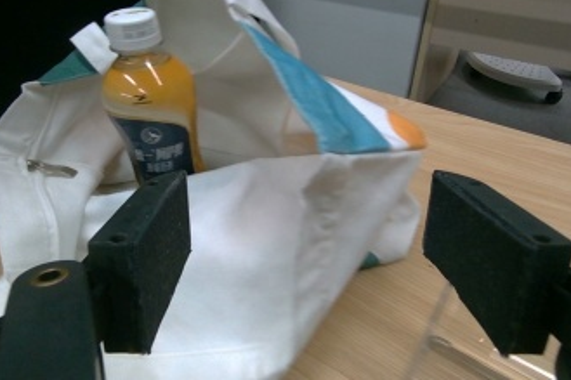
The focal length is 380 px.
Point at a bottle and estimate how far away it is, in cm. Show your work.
Pixel: (150, 110)
Endpoints: (105, 102), (193, 84)
Size in the image = √((193 - 105)² + (102 - 84)²) = 90 px
Actual size ≈ 5.5 cm
Distance from the camera = focal length · actual size / size in the image = 380 · 5.5 / 90 = 23.2 cm
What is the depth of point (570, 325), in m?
0.066
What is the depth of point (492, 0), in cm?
115.6
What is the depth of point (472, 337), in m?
0.231
